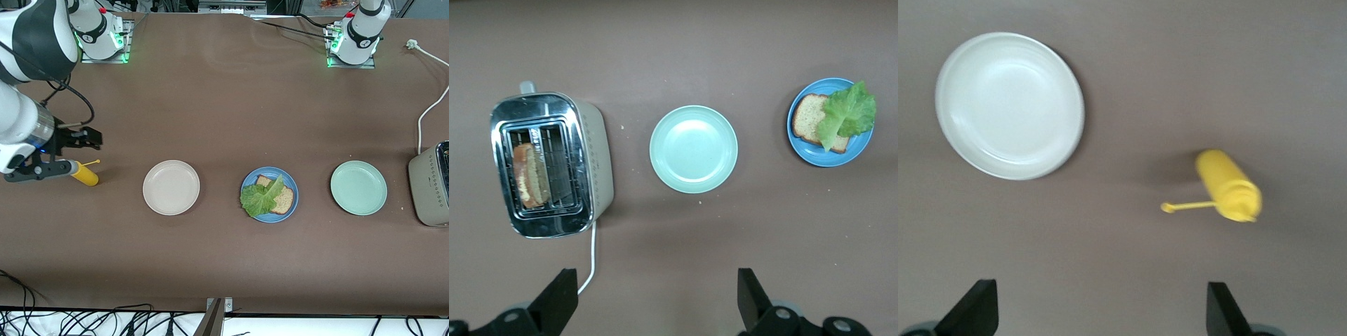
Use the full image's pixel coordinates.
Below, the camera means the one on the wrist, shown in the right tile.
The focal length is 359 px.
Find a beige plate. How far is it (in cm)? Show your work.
Position in the image: (1009, 105)
Opposite edges: (945, 62), (1074, 149)
Size in the image = √((1074 - 945)² + (149 - 62)²) = 156 px
Real size ≈ 20.3 cm
Distance from the camera = focal length × real size / size in the image = 359 × 20.3 / 156 = 46.7 cm
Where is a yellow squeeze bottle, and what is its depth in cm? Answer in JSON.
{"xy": [1228, 185], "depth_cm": 39.1}
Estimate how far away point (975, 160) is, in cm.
51.0
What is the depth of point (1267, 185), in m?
0.531
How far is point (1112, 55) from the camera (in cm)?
48.7
